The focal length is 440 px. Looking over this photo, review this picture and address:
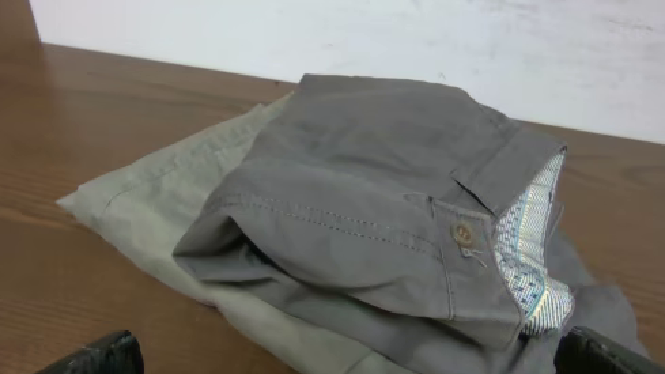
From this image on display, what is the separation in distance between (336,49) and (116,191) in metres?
0.36

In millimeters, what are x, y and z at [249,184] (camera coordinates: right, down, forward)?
(-41, -1, 221)

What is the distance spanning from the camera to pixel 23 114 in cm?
49.7

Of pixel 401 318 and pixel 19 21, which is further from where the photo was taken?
pixel 19 21

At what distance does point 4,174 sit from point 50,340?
0.21 m

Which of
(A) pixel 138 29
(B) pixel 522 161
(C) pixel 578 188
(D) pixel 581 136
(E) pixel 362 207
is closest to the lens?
(E) pixel 362 207

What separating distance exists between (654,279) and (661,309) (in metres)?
0.04

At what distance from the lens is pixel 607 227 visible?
410 millimetres

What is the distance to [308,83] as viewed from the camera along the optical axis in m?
0.43

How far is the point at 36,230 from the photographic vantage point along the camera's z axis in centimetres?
35.1

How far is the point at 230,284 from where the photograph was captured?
25.5 cm

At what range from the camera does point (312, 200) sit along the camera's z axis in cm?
21.8

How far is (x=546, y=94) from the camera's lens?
570mm

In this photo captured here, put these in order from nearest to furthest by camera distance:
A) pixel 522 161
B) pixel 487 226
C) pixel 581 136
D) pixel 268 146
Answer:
1. pixel 487 226
2. pixel 268 146
3. pixel 522 161
4. pixel 581 136

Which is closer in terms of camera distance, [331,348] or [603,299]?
[331,348]

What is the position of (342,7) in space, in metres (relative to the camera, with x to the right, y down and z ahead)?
(0.013, -0.228, 0.564)

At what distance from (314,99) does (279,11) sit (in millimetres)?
298

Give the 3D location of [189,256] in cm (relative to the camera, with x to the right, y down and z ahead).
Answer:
(-7.4, 3.6, 23.3)

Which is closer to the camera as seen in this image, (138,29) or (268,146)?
(268,146)

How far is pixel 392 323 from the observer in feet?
0.81

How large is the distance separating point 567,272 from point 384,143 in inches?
6.47

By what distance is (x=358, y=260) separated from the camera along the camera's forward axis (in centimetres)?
20.8

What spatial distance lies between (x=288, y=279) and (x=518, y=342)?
13.9cm
